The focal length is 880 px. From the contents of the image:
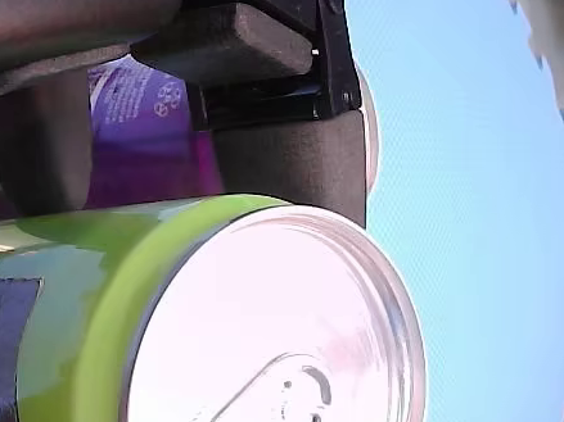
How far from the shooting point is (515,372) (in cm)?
60.4

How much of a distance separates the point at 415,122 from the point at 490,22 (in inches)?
5.10

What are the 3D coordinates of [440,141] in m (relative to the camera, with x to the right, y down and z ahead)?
(0.095, -0.043, 0.516)

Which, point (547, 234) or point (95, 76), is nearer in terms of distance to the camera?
point (95, 76)

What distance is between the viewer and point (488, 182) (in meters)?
0.564

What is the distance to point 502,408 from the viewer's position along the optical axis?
0.589m

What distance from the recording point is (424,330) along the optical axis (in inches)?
19.62

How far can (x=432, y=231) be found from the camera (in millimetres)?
506

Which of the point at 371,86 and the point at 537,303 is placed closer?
the point at 371,86

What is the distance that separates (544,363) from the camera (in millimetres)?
646

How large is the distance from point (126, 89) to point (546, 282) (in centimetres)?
51.1

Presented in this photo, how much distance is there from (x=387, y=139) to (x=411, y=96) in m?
0.036

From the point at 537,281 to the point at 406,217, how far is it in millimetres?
195

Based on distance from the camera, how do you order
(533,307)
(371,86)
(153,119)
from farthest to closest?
(533,307) > (371,86) > (153,119)

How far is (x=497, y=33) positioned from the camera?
57.9cm

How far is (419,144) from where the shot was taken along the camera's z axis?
49.8 cm

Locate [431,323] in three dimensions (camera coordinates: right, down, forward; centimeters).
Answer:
(8.8, 6.6, 50.5)

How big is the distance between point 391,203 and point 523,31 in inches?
8.99

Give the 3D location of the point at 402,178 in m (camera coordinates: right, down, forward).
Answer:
(0.067, -0.018, 0.483)

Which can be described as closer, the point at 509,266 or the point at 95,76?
the point at 95,76

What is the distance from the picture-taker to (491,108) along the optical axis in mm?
568

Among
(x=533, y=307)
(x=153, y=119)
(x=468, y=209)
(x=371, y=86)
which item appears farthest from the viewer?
(x=533, y=307)

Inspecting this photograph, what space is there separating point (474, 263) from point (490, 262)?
24mm
